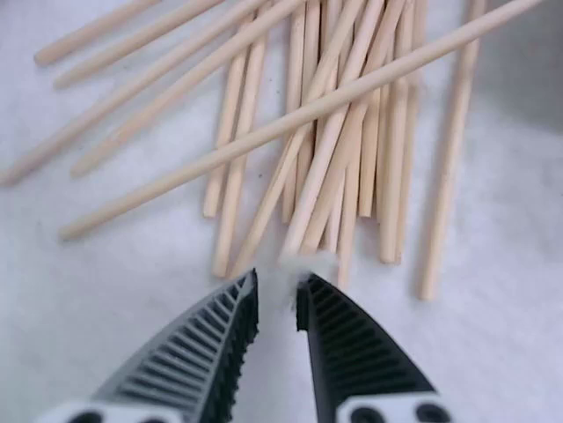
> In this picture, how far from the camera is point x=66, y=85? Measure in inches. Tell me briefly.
The range from the camera to point x=66, y=85 is 6.5 inches.
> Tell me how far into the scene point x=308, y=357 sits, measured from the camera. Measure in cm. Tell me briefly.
Point x=308, y=357 lies at roughly 13.9 centimetres from the camera.
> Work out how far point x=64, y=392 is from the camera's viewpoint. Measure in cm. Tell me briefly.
The camera sees point x=64, y=392 at a depth of 14.8 centimetres.
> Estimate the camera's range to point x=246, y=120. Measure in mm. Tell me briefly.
From the viewpoint of this photo, point x=246, y=120 is 150 millimetres away.
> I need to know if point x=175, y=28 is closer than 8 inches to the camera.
yes
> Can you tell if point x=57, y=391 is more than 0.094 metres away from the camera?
yes
